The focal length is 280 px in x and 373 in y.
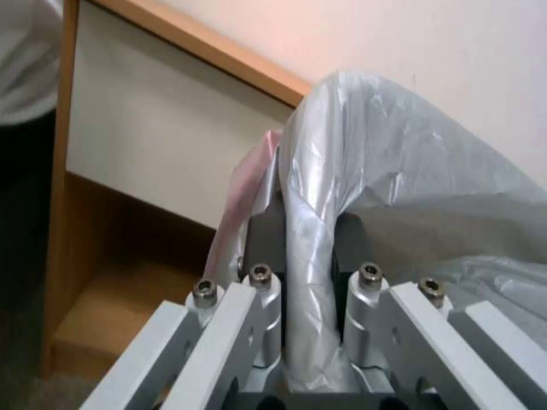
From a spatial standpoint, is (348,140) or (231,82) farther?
(231,82)

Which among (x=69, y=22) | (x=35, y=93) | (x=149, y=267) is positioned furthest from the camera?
(x=149, y=267)

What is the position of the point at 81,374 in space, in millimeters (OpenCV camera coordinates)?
(-321, 213, 461)

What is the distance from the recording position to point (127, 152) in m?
0.349

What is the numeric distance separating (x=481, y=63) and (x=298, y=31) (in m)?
0.451

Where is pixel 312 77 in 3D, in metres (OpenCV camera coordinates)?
(0.090, -0.225, 0.650)

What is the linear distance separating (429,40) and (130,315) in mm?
771

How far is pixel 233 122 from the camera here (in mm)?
335

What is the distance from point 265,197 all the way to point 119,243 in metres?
0.573

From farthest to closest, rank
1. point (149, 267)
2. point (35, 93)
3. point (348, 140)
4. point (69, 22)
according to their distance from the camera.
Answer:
point (149, 267) > point (35, 93) > point (69, 22) > point (348, 140)

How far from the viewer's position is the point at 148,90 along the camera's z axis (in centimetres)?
32.0

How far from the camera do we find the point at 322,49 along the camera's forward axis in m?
0.633

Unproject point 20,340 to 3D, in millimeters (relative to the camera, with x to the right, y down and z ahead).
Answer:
(-410, 164, 445)

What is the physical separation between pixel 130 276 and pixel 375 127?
551 mm

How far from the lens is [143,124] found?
335mm

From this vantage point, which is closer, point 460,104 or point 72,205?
point 72,205

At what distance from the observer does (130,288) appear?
53.3cm

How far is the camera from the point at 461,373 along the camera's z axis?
6.0cm

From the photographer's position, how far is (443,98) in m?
0.690

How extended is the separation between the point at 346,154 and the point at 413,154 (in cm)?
3.9

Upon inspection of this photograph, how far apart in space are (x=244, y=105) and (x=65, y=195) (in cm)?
25.7

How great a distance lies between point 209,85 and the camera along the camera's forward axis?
319 millimetres
